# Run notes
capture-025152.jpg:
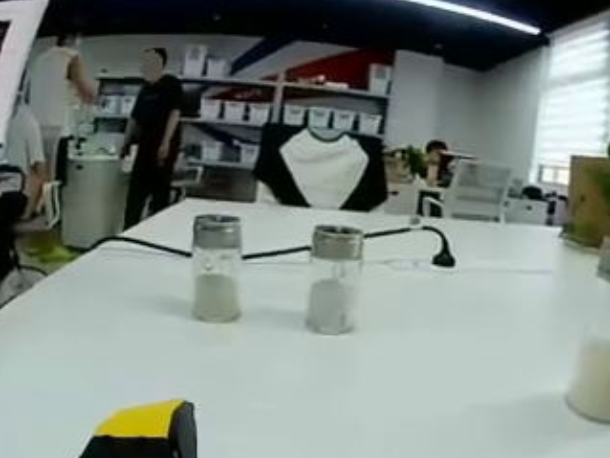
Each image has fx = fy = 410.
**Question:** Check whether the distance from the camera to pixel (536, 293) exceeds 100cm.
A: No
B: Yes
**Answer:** A

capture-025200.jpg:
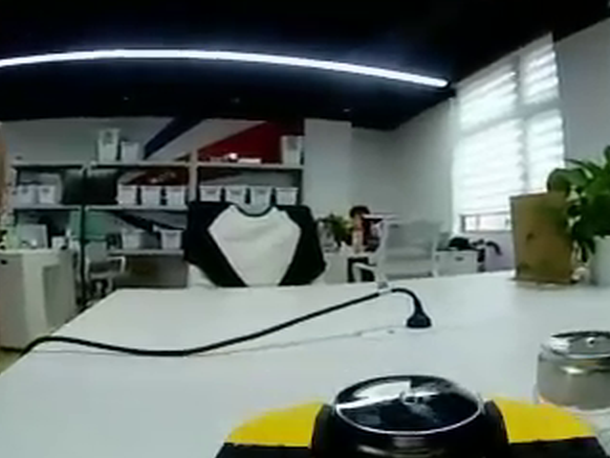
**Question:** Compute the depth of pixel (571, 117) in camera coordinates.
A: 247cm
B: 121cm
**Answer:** A

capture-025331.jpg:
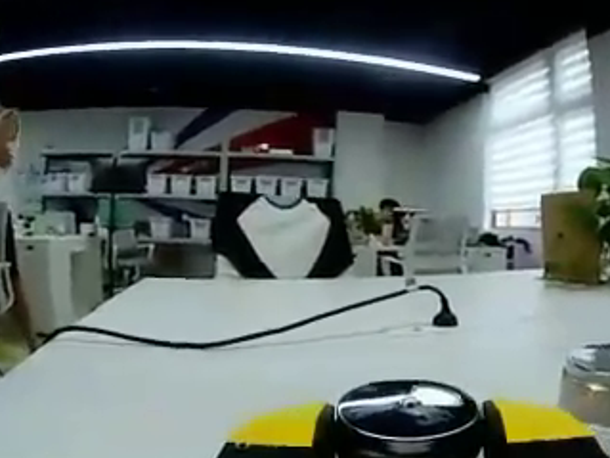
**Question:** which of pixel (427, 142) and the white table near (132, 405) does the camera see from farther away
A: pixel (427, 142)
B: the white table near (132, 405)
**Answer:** A

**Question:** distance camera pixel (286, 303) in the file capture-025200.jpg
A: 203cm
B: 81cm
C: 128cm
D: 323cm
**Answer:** B

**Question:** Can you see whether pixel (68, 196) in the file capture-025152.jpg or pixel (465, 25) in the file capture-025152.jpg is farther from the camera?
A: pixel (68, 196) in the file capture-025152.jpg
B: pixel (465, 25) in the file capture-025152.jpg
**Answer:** B

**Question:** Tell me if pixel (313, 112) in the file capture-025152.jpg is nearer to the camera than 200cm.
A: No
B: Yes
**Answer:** A

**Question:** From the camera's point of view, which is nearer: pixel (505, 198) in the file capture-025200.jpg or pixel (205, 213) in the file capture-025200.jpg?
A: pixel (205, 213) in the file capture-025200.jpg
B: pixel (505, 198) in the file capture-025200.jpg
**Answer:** A

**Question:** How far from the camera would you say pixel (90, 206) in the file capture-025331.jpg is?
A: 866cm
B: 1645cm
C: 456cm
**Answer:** C

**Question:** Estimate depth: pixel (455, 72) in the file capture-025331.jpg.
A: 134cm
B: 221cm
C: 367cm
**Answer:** C

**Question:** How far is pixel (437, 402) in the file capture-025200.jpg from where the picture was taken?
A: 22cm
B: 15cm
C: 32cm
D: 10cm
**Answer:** D

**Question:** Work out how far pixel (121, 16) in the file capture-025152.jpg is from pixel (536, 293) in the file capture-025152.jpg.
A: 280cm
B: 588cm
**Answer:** B

